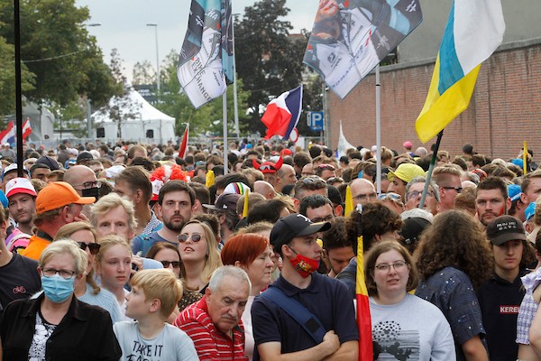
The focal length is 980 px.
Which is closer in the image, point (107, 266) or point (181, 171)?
point (107, 266)

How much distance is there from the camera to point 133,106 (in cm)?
6862

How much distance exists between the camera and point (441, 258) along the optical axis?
6.27 metres

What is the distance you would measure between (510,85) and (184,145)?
1370cm

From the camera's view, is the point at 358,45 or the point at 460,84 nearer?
the point at 460,84

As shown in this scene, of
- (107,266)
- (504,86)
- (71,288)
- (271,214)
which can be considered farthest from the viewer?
(504,86)

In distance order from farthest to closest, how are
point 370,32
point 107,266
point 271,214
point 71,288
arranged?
point 370,32 > point 271,214 > point 107,266 > point 71,288

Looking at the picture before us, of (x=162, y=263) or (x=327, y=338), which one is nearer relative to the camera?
(x=327, y=338)

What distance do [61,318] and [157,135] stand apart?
206 ft

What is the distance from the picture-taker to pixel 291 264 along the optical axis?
224 inches

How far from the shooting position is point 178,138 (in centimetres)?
6303

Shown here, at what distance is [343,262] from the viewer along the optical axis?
7.11 m

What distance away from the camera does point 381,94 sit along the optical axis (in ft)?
133

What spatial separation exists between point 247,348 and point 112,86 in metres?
58.4

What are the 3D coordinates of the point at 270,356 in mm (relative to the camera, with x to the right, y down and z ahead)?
(3, 981, 5504)

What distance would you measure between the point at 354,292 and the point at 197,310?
1104mm

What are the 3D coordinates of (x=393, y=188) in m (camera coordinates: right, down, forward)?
(1.47, 0.09, 11.77)

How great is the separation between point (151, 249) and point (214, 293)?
189 centimetres

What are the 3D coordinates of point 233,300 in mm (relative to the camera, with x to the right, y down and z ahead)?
(-213, 684, 5594)

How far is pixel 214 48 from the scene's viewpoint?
47.8 feet

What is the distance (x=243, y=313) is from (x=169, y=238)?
2591mm

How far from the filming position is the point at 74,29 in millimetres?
59812

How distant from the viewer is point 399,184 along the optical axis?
38.7ft
